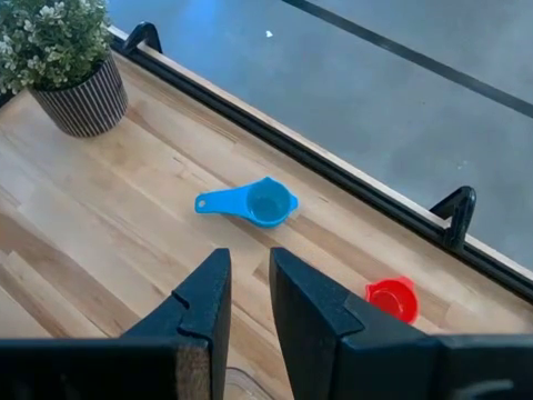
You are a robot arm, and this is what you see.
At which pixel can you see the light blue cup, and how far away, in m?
column 258, row 205, 0.509 meters
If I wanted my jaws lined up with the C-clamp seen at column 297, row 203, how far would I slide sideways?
There isn't a C-clamp in this view.
